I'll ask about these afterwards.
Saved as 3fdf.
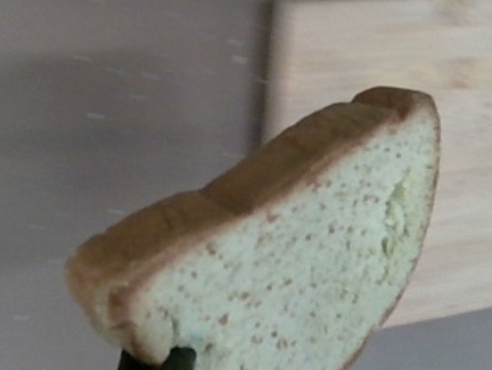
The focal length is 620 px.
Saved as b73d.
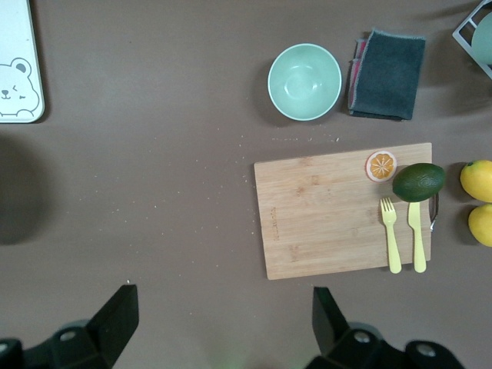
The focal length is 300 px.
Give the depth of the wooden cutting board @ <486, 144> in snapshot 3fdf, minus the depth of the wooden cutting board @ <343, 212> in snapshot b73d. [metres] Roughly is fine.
-0.18 meters
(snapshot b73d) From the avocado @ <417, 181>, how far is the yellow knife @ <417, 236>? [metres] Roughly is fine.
0.14 meters
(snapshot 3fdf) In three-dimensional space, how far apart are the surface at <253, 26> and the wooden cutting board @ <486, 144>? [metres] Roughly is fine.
0.17 meters
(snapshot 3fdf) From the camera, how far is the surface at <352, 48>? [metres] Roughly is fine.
0.32 meters
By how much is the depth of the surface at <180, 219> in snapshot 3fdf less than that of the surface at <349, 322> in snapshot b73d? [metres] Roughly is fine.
0.48 meters
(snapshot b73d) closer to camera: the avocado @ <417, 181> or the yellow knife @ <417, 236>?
the avocado
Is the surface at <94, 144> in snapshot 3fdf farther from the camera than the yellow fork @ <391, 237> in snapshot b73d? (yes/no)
no
